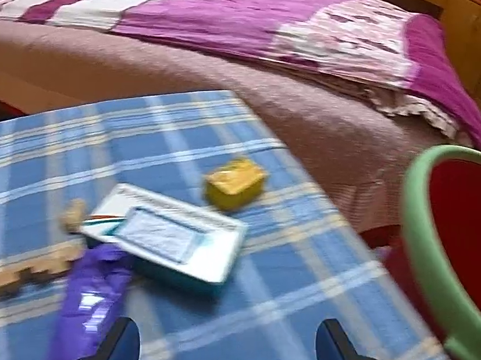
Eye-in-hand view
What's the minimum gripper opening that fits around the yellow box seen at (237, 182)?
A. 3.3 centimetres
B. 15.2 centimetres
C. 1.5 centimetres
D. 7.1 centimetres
A. 3.3 centimetres
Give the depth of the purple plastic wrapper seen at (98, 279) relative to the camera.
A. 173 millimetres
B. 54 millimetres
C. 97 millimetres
A. 173 millimetres
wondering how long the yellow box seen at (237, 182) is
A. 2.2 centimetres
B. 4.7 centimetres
B. 4.7 centimetres
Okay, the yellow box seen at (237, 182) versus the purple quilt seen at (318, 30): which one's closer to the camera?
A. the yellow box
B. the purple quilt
A. the yellow box
